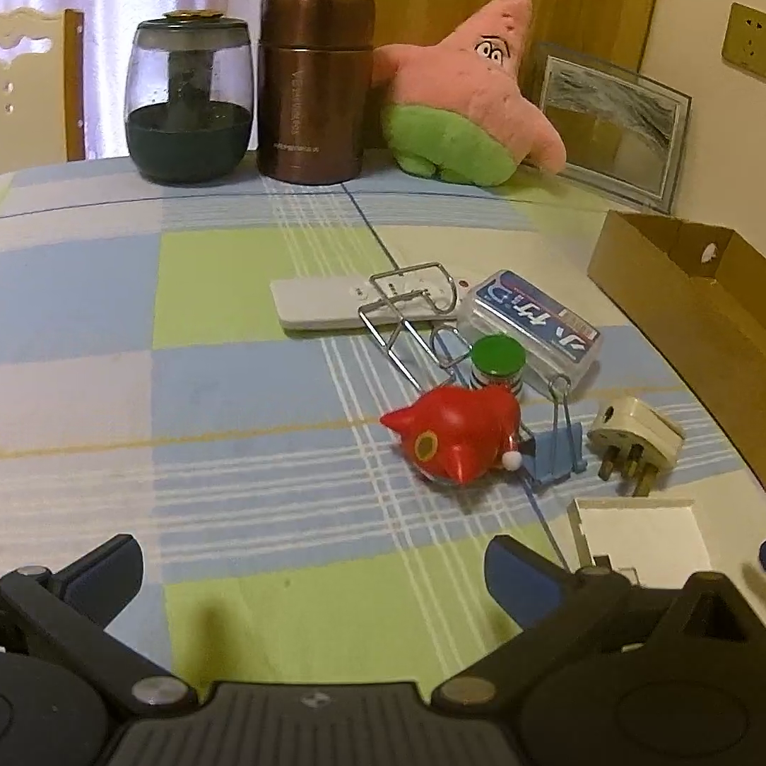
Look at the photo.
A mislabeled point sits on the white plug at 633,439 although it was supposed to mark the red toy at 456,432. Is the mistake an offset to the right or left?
right
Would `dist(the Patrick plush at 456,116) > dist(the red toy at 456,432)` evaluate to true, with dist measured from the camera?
yes
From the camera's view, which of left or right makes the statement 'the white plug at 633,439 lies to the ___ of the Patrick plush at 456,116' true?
right
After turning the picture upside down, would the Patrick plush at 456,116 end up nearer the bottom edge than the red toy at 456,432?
yes
